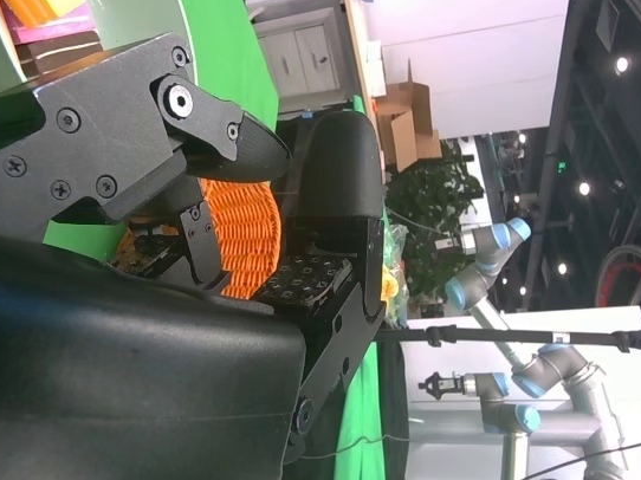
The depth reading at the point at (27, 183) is 0.079 metres.
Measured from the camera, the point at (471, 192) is 4.457 metres away.
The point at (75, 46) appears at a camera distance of 0.317 metres.
